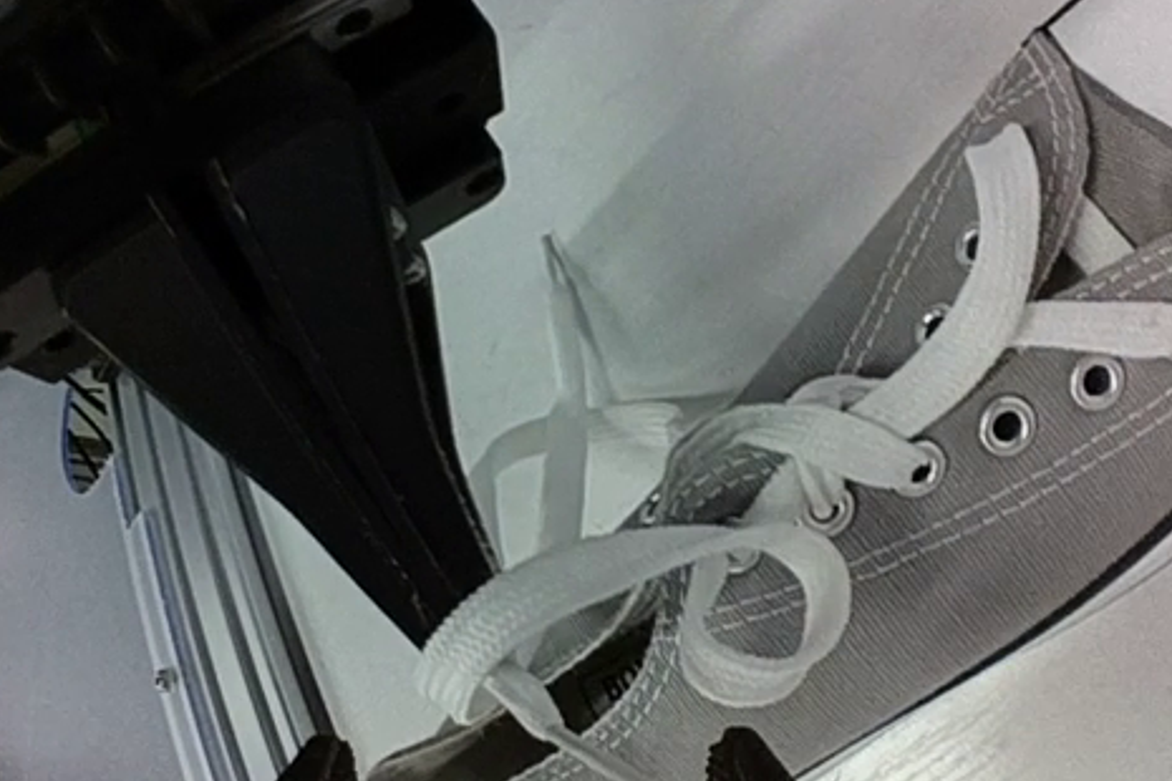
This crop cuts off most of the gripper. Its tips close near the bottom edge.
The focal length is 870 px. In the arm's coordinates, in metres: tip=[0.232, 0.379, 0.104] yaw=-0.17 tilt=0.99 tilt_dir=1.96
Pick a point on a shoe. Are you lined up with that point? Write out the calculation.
Shoe: pixel (1082, 338)
Spot straight below the gripper: (741, 715)
Error right in the image ~ 0.061 m
Error up in the image ~ 0.053 m
Image right, in the arm's axes = (cos(yaw), sin(yaw)) = (cos(-0.17), sin(-0.17)) = (0.986, -0.169)
Image up, in the arm's axes = (-sin(yaw), cos(yaw)) = (0.169, 0.986)
Move = error right * image right + error up * image up = 0.061 * (0.986, -0.169) + 0.053 * (0.169, 0.986) = (0.069, 0.042) m
New position = tip + move = (0.232, 0.379) + (0.069, 0.042) = (0.301, 0.421) m
Distance to move = sqrt(0.069**2 + 0.042**2) = 0.081 m
Lined up (within 0.02 m)? 0.081 >= 0.02, so no
